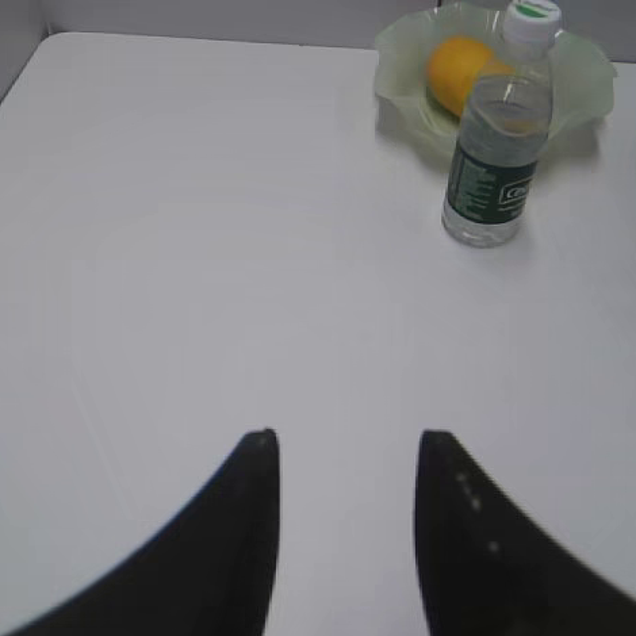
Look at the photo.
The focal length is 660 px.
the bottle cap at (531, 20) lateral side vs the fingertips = right
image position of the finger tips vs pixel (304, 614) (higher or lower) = higher
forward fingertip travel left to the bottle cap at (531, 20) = 0.317 m
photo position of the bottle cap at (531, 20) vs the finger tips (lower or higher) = higher
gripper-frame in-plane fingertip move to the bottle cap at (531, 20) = 0.110 m right; 0.085 m up
